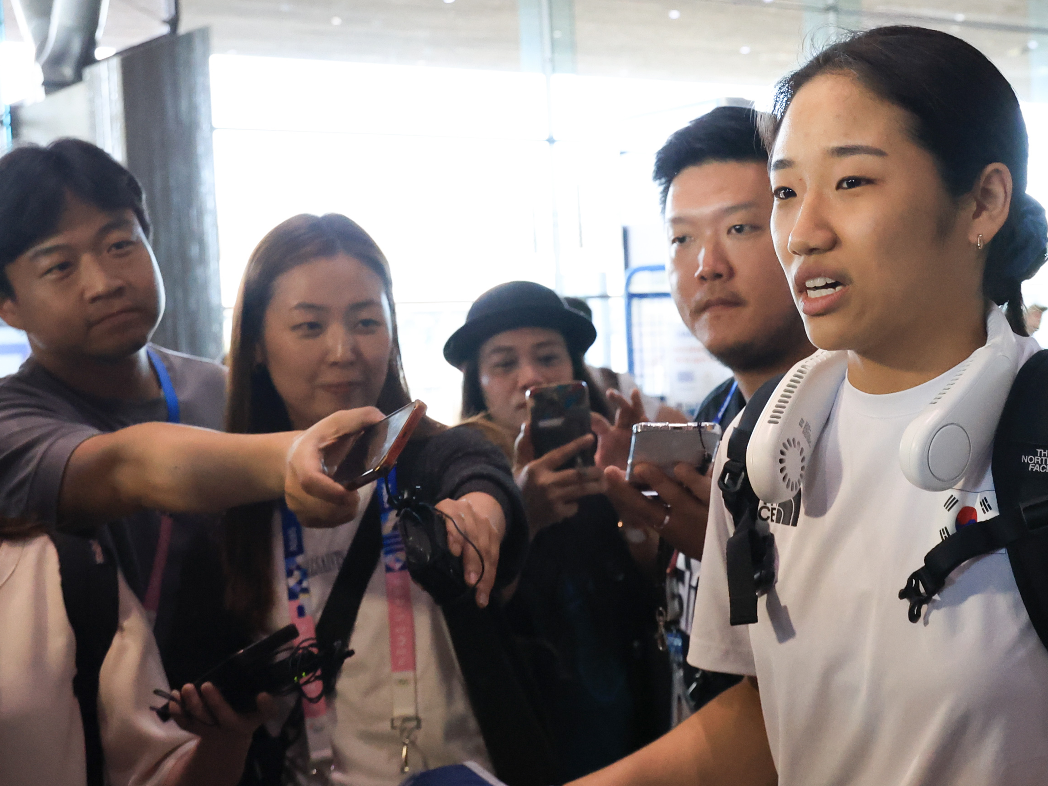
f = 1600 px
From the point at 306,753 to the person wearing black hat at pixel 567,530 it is 0.54 m.
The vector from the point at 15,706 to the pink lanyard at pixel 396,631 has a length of 0.41 m.
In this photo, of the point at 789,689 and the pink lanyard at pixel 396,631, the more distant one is the pink lanyard at pixel 396,631.
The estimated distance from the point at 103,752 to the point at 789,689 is 0.77 m.
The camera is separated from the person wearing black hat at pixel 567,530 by 2.25 m.
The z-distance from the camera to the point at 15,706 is 1.60 m.
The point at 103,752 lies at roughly 1.68 m from the camera.
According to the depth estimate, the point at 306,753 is 1.83 m from the camera.
